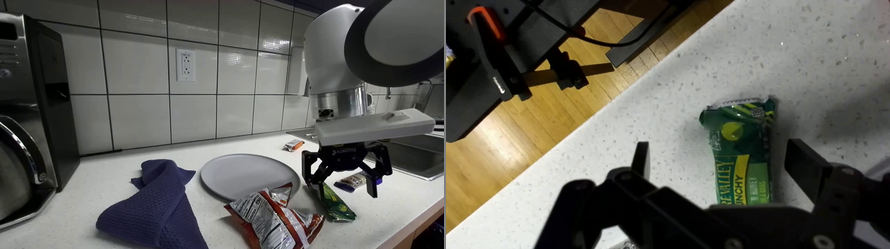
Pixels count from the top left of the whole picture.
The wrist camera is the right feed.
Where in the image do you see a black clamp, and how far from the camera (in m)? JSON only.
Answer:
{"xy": [497, 58], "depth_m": 0.279}

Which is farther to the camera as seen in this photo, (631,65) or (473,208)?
(473,208)

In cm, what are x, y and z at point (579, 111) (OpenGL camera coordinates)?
(-47.4, 6.9, -133.2)

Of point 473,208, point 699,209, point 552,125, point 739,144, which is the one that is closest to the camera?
point 699,209

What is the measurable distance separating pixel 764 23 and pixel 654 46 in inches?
40.75

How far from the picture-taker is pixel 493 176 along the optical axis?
5.164ft

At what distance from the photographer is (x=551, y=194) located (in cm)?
25.3

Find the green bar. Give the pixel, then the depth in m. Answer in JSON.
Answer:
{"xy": [734, 149], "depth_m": 0.174}

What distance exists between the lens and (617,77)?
1234 millimetres

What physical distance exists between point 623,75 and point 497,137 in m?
0.884

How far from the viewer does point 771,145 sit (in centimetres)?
19.1

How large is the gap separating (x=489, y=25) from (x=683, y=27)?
35.95 inches

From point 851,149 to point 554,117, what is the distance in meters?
1.411

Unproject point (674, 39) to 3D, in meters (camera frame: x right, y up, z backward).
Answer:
(0.018, 0.378, -1.129)

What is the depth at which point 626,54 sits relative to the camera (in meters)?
1.112

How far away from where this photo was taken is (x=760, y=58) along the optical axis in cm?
17.5

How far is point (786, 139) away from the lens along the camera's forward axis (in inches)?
7.36

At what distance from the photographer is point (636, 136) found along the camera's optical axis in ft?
0.703

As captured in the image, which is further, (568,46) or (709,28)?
(568,46)
